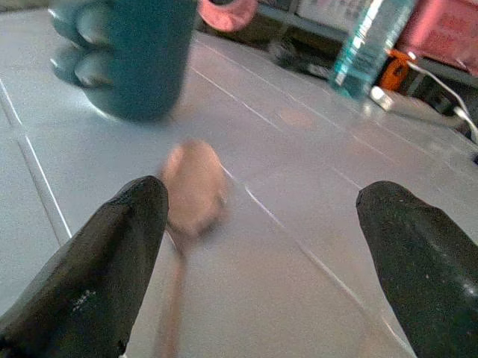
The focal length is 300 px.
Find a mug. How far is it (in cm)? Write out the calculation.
Position in the image: (127, 55)
Edges: (51, 59), (186, 59)
Span in pixels = 186 − 51 = 135 px
True span ≈ 7.8 cm
Distance from the camera = focal length × true span ÷ span in pixels = 300 × 7.8 ÷ 135 = 17.3 cm
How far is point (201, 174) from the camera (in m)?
0.17
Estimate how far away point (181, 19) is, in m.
0.17
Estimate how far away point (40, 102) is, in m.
0.20
